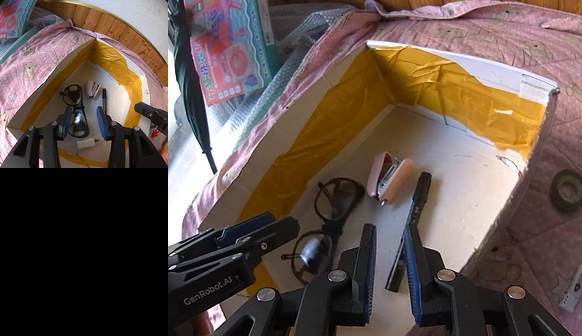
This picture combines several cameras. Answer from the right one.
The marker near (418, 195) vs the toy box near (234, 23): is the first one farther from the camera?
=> No.
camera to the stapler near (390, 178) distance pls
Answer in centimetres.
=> It's roughly 25.5 centimetres from the lens.
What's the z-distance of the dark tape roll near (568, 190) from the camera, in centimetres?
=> It's roughly 18.6 centimetres from the lens.
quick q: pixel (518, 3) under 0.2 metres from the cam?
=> No.
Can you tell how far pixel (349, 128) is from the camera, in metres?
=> The depth is 0.304 metres.
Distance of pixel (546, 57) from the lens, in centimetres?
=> About 28.6 centimetres.
